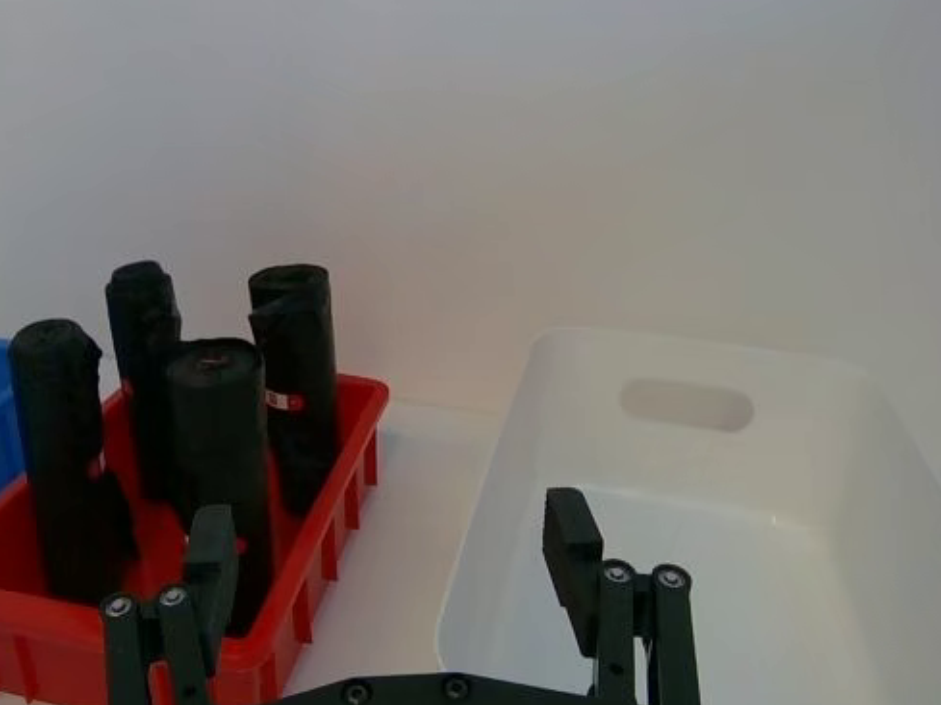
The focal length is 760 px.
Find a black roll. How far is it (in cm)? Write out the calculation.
Pixel: (81, 515)
Endpoints: (27, 469), (101, 456)
Apparent size = √((101 − 27)² + (469 − 456)²) = 75 px
Real size ≈ 3.6 cm
Distance = focal length × real size ÷ apparent size = 760 × 3.6 ÷ 75 = 36.5 cm
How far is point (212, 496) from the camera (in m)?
0.34
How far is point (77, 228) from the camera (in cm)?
65.3
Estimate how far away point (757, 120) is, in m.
0.47
